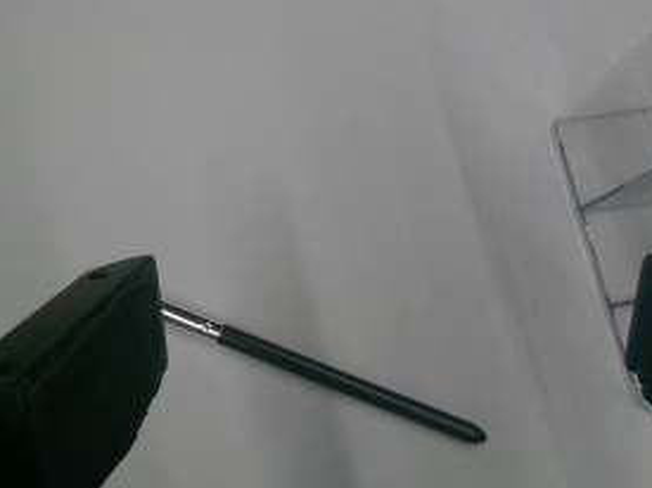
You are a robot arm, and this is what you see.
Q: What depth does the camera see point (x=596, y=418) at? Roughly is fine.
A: 20 cm
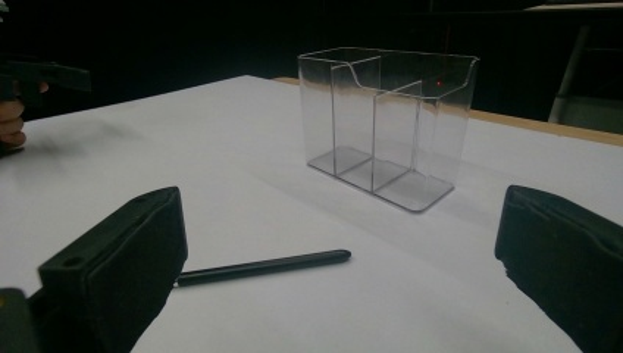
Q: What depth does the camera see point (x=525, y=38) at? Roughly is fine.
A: 146 cm
